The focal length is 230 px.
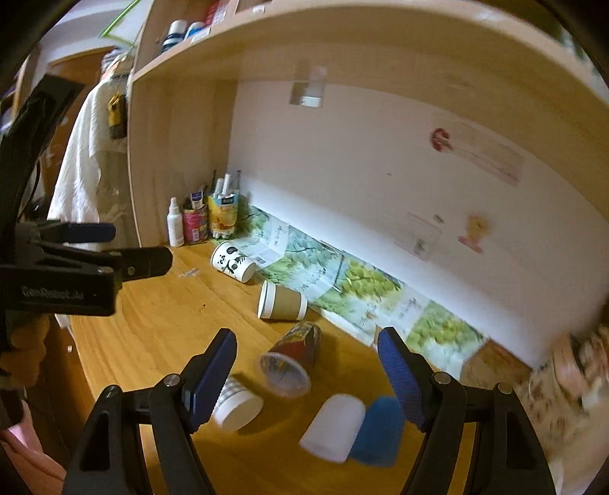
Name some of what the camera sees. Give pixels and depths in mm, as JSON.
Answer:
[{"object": "blue cup", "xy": [378, 430], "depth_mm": 244}, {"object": "white cup", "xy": [332, 426], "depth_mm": 248}, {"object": "red printed cup", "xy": [290, 360], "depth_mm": 287}]

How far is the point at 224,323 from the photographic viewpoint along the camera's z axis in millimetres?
412

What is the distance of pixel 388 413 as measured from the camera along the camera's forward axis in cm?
26.6

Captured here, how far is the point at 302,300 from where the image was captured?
1.412 ft

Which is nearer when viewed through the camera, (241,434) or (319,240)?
(241,434)

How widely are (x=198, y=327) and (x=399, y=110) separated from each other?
52.6 cm

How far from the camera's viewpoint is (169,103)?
1.216 feet

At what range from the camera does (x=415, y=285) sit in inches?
16.89

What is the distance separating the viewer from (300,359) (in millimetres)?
298

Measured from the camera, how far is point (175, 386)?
6.6 centimetres

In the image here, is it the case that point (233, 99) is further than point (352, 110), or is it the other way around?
point (233, 99)

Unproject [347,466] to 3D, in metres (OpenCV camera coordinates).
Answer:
(0.055, 0.278, 0.241)

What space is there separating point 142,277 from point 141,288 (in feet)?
1.382

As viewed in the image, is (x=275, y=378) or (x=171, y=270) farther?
(x=171, y=270)

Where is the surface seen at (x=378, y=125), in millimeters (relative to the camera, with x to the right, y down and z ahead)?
(124, -254, 348)

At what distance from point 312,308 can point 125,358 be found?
38.5cm

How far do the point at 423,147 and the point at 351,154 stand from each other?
0.139 metres

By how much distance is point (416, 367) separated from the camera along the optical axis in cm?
8.1
